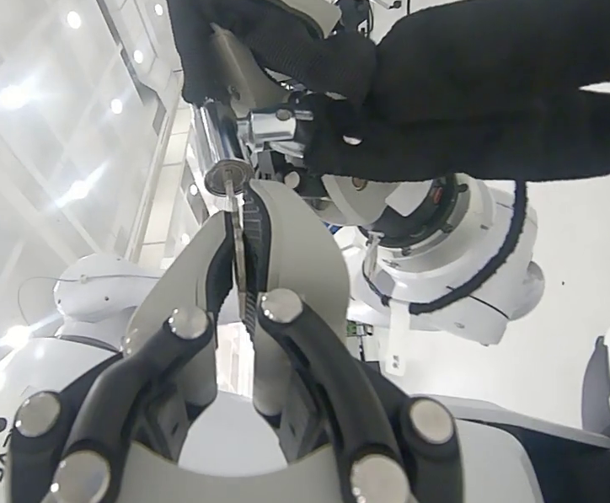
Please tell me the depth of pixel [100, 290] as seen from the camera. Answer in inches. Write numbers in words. Twenty-one inches
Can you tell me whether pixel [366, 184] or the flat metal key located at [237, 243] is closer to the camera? The flat metal key located at [237, 243]
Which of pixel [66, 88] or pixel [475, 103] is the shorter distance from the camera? Pixel [475, 103]
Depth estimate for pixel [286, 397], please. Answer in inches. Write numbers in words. Four inches
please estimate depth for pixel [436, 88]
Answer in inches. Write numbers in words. Six inches
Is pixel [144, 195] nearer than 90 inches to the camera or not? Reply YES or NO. NO
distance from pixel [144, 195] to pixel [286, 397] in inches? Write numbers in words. Two hundred ten inches
